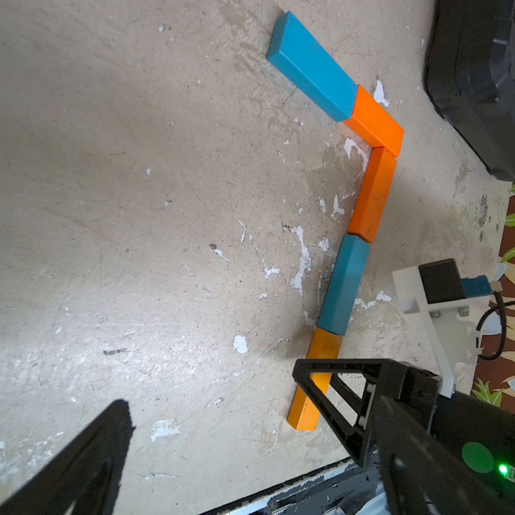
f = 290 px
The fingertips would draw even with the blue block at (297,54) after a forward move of 18.6 centimetres.
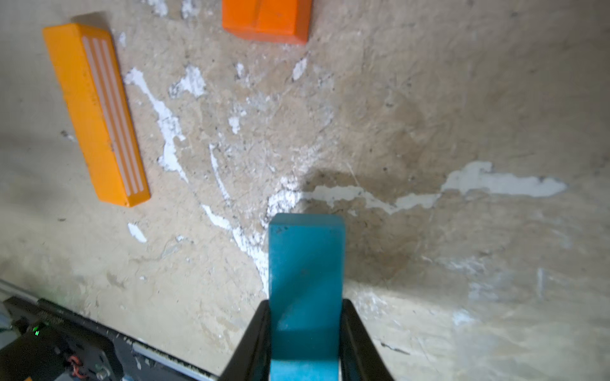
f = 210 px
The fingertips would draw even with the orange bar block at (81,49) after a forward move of 5.3 centimetres.
